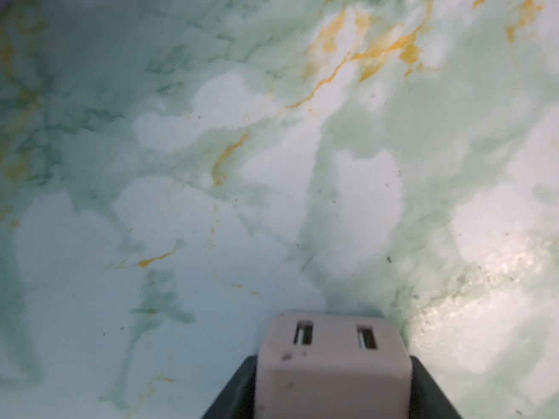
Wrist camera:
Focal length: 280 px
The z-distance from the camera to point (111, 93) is 3.7 in.
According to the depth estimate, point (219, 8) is 3.4 in from the camera.
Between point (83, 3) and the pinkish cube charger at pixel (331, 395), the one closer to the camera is the pinkish cube charger at pixel (331, 395).
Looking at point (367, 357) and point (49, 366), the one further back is point (49, 366).
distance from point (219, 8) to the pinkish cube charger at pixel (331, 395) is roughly 4.1 in
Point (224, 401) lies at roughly 2.9 in from the camera.
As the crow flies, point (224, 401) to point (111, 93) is 3.5 in.
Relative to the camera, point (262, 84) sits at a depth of 3.4 in.
